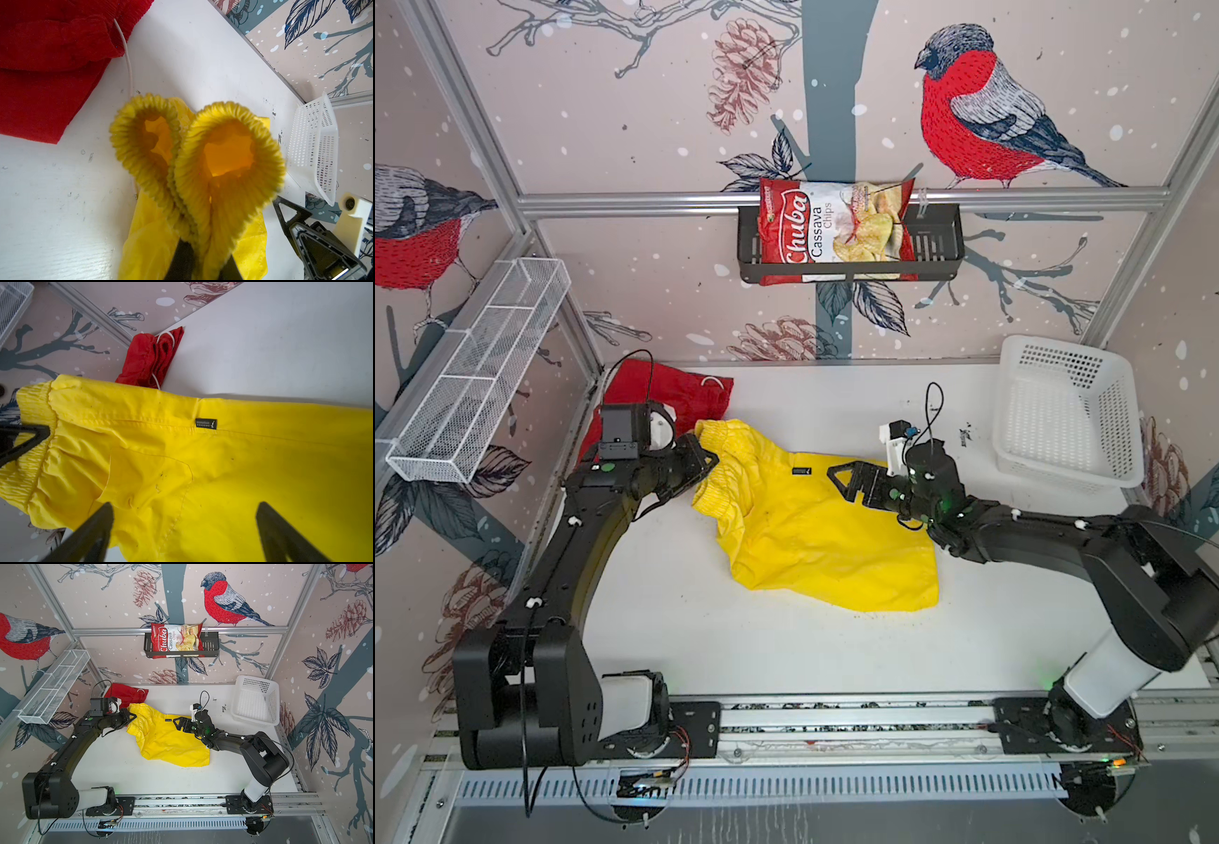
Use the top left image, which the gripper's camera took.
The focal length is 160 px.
Question for the scene: gripper goes 6 cm ahead in its facing direction — is the red shorts near (39,73) still beyond it? (Y/N)
Y.
To point the jaws dead-on at the red shorts near (39,73), how much should they move horizontally and vertically in the gripper's frame (cm)?
Left: 16.1 cm, then up: 7.0 cm.
